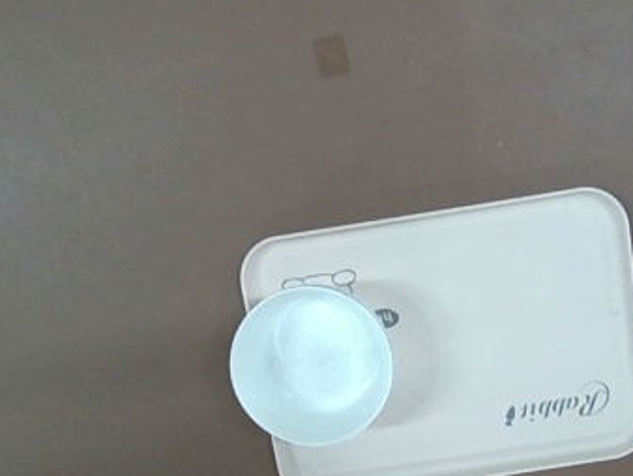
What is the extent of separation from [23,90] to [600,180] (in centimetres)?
45.4

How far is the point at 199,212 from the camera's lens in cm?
59.7

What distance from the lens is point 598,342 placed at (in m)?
0.549

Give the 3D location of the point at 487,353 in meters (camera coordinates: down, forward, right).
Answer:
(0.092, 0.565, 0.137)

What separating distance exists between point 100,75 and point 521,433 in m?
0.436

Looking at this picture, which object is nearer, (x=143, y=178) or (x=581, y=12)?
(x=581, y=12)

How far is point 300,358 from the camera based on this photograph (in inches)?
22.57

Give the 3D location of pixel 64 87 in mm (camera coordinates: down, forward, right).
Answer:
(-115, 607, -192)

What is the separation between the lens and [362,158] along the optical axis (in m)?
0.573

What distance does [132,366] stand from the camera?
61.5 cm

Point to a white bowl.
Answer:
(311, 370)

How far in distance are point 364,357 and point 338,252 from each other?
0.085 meters

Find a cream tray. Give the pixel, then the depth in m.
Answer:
[572, 289], 0.550 m

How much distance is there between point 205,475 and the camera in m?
0.612

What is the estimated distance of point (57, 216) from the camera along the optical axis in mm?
616

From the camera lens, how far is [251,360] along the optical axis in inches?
22.06

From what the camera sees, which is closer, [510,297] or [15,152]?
[510,297]

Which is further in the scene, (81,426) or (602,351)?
(81,426)

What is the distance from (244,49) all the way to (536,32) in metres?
0.223
